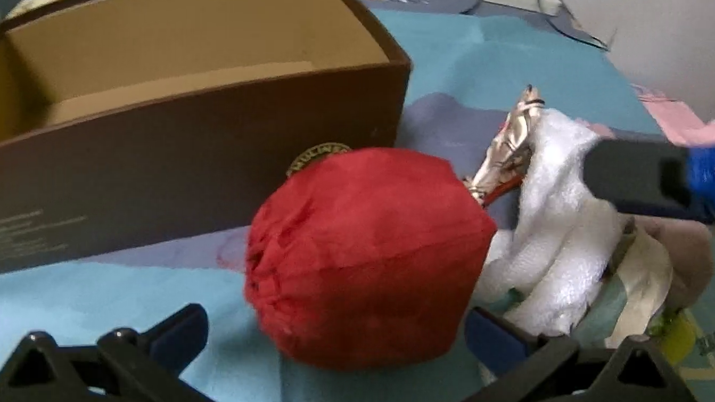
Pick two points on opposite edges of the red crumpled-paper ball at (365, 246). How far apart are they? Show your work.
Real span: about 10.3 cm
Edges: (322, 368), (401, 149)
Span in the image = sqrt((401 - 322)^2 + (368 - 149)^2) = 233 px
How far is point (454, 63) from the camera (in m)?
0.408
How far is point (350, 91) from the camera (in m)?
0.186
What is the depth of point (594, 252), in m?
0.162
